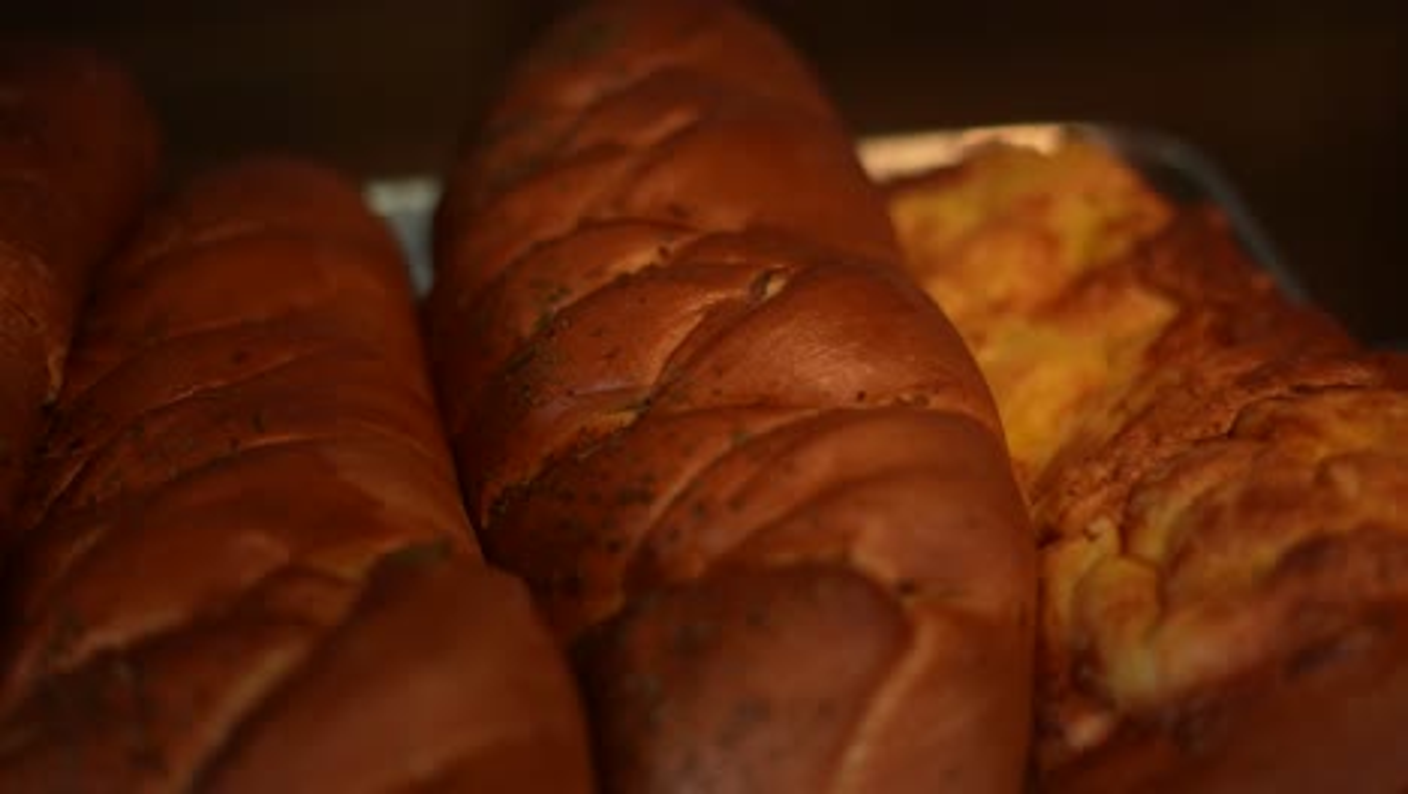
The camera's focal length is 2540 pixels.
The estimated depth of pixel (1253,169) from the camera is 36.6 inches.
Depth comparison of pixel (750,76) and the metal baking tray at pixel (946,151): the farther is the metal baking tray at pixel (946,151).
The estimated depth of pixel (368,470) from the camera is 21.4 inches.
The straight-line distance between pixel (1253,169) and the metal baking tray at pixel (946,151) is 7.9 inches.
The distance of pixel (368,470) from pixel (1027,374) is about 6.6 inches.
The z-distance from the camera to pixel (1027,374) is 24.3 inches.
